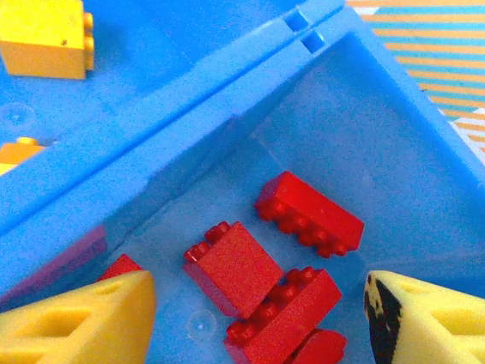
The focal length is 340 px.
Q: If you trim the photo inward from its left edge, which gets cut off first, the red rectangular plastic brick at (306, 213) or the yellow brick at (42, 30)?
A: the yellow brick
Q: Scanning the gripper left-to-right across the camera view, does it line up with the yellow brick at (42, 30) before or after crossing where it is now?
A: before
